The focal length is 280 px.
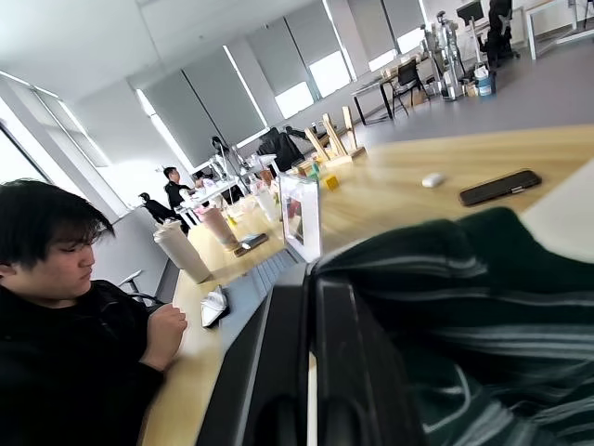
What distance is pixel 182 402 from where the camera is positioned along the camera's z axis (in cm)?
50.0

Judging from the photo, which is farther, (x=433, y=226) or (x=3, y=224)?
(x=3, y=224)

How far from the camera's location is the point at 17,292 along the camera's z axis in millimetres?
481

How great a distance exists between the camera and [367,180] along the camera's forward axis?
3.181 ft

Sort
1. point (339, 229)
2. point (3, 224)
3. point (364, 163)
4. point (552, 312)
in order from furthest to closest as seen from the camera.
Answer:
1. point (364, 163)
2. point (339, 229)
3. point (3, 224)
4. point (552, 312)

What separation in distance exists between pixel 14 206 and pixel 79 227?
92 millimetres

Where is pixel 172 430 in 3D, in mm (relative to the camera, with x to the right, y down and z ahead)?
(-212, 307, 457)

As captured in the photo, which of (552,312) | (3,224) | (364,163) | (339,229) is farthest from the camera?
(364,163)

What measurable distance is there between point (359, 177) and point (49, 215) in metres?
0.87

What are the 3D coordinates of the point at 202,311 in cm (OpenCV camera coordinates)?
(-25.6, 18.0, 72.1)

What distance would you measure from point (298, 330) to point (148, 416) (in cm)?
60.5

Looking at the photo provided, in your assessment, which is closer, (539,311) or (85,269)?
(539,311)

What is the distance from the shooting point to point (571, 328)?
9.4cm

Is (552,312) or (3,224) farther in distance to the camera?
(3,224)

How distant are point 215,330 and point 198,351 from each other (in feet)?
0.18

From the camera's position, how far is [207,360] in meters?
0.57

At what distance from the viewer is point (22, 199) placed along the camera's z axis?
46.3 centimetres

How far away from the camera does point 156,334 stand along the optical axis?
0.61m

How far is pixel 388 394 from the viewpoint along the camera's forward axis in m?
0.05

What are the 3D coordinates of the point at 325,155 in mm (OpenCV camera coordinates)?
(119, -451, 1472)

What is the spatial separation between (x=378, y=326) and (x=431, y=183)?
74.6cm

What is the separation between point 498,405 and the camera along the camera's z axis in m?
0.11

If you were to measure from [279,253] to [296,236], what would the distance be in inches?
5.49
